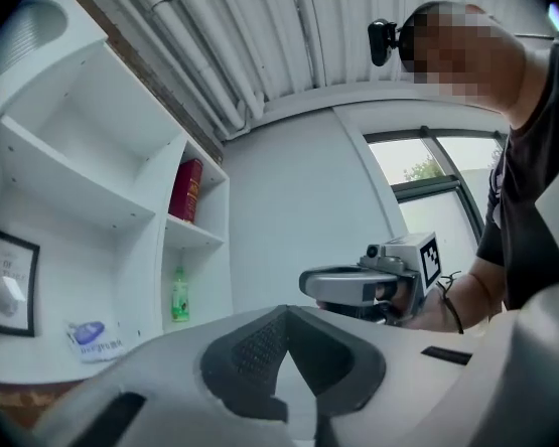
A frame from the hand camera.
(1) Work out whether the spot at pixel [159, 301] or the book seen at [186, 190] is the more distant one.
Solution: book seen at [186, 190]
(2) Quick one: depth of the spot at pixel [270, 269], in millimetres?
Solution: 836
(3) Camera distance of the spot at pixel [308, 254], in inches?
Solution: 31.7
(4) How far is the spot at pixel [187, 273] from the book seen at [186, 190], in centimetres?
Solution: 33.5
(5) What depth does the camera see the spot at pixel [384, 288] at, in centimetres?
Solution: 12.4
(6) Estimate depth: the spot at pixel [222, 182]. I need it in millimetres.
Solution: 691
